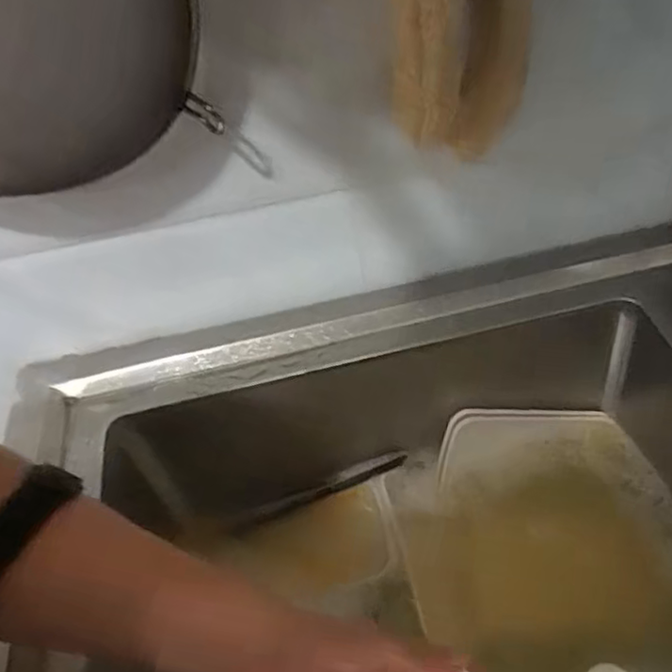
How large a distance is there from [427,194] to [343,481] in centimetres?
31.7

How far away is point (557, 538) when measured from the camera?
0.598 metres

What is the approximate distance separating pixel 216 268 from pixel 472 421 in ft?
0.974

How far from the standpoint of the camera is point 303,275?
0.633 m

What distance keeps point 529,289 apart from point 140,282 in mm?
357

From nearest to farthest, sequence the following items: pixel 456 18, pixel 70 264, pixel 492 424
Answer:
1. pixel 456 18
2. pixel 70 264
3. pixel 492 424

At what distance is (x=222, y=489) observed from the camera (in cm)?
68.1

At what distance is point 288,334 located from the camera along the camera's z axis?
0.610 m

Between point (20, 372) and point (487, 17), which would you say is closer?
point (487, 17)

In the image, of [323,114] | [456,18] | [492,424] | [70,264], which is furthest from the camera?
[492,424]

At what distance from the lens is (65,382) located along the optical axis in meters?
0.608

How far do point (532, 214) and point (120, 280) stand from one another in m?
0.376

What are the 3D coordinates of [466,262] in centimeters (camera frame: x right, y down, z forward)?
(13.9, -7.2, 65.3)

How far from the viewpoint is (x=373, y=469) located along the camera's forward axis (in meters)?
0.699

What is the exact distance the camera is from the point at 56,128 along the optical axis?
467 mm

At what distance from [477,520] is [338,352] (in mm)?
231

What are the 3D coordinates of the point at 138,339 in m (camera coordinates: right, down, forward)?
(-0.172, 0.010, 0.635)

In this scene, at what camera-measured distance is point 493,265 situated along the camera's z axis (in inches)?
25.56

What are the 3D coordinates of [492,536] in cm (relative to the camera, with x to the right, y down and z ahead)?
(16.5, 21.1, 62.3)

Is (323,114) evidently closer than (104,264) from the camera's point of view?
Yes

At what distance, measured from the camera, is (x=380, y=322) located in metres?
0.613

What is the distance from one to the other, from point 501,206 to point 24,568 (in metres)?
0.473

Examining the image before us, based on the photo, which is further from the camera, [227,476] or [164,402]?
[227,476]
